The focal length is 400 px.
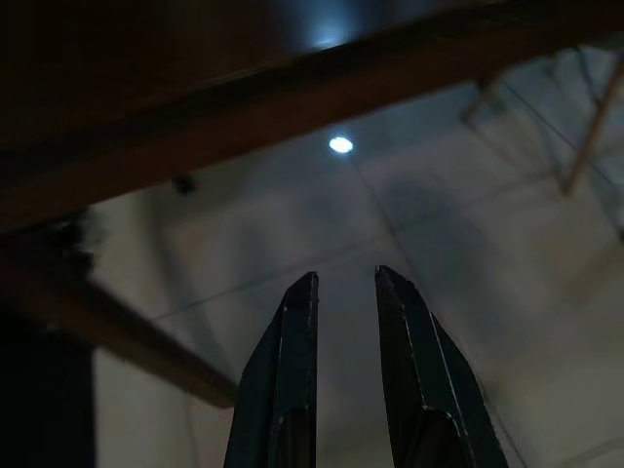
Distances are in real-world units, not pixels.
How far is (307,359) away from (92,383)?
943mm

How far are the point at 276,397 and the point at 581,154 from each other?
1.103 metres

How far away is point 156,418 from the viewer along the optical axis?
793mm

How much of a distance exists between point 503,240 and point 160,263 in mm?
784

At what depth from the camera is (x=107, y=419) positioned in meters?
0.809

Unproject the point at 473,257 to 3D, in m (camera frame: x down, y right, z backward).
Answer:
(0.058, 0.347, -0.876)

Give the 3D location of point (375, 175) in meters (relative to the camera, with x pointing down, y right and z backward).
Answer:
(-0.139, 0.151, -1.002)

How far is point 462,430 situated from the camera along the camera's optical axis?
64 millimetres

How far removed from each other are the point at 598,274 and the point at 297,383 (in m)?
0.979

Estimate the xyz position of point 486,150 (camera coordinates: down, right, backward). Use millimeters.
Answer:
(-207, 437, -1020)

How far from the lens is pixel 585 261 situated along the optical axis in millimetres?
850

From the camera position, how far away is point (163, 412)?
79.5 cm

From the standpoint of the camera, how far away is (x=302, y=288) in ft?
0.324

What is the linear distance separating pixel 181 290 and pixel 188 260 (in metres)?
0.073

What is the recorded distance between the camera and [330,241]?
917 mm

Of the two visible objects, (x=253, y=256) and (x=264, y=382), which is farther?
(x=253, y=256)

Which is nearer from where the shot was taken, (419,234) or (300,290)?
(300,290)

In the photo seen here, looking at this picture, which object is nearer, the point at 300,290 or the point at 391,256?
the point at 300,290

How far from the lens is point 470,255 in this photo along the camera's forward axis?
2.886 feet

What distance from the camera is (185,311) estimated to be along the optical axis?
2.852 ft
